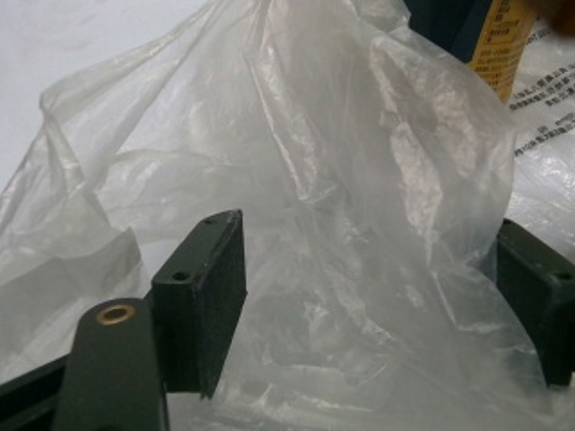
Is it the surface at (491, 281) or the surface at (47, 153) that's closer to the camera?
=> The surface at (491, 281).
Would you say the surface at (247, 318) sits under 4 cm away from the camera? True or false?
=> False.
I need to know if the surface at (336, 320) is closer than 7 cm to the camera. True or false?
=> False.
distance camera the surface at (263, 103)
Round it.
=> Approximately 16 cm.
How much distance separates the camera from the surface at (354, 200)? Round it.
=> Approximately 12 cm.
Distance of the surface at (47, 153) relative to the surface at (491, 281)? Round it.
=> Approximately 16 cm.
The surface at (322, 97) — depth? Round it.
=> Approximately 15 cm.
